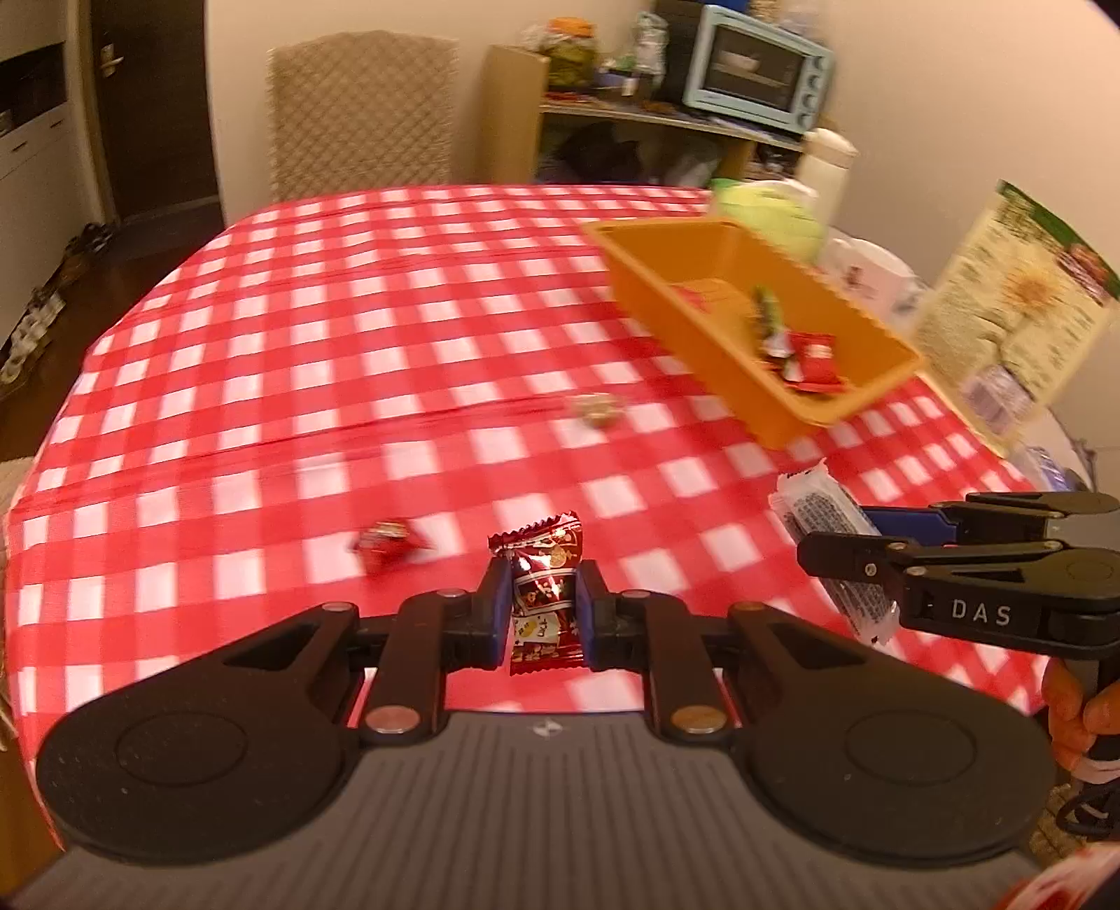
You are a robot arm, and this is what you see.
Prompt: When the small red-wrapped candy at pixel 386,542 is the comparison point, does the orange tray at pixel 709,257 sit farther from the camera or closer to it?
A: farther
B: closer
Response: A

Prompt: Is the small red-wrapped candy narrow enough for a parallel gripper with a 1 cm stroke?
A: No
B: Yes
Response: A

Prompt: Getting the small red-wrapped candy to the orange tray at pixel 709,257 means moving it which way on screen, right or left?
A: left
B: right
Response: B

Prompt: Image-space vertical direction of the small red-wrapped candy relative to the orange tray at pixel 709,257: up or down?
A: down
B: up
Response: A

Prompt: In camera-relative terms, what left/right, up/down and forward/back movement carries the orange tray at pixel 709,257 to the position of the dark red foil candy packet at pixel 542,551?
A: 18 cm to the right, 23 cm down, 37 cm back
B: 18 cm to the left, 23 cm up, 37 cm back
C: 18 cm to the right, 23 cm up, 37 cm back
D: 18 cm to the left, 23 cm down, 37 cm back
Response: D

